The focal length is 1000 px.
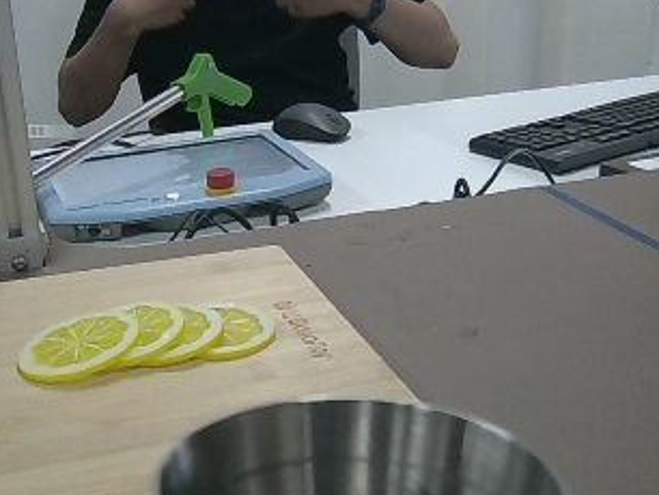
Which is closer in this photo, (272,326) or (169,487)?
(169,487)

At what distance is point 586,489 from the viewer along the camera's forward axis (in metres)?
0.40

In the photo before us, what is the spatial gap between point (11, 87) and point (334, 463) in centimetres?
48.2

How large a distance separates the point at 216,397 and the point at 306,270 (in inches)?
7.58

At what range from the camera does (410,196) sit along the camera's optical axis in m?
1.08

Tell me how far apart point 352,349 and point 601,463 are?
0.12 metres

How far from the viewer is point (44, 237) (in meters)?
0.60

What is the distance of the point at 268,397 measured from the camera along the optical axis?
17.06 inches

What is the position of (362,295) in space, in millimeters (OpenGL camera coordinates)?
(19, -28, -580)

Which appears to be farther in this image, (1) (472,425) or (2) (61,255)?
(2) (61,255)

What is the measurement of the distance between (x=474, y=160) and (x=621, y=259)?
586mm

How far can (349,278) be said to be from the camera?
60.4cm

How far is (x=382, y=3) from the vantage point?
5.104 feet

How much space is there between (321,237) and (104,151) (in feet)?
1.80

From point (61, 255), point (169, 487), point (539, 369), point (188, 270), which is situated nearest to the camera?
point (169, 487)

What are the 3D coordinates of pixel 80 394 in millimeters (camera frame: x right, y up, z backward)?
(-110, -65, -436)

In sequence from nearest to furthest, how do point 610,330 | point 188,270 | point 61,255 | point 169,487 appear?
point 169,487 < point 610,330 < point 188,270 < point 61,255

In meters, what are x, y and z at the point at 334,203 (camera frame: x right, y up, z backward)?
(0.005, 0.047, -1.066)

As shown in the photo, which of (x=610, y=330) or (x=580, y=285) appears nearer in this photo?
(x=610, y=330)

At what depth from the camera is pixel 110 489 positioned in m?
0.37

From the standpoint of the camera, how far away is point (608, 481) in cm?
40.5

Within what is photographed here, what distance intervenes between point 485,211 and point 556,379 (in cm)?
24.6

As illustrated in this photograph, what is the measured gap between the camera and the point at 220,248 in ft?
2.13
